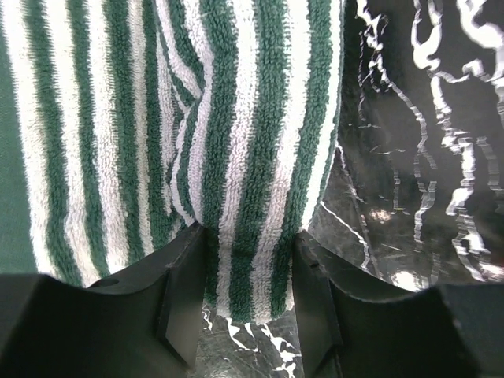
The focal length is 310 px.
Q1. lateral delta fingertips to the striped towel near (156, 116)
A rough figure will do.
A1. left 51 millimeters

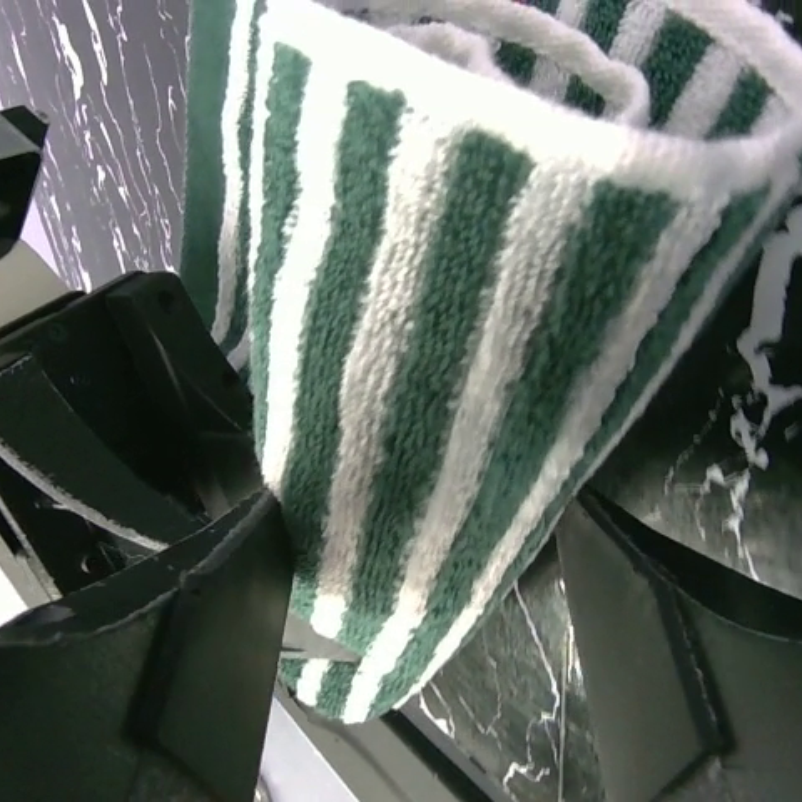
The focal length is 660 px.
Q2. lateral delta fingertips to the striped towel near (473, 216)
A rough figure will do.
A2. right 7 millimeters

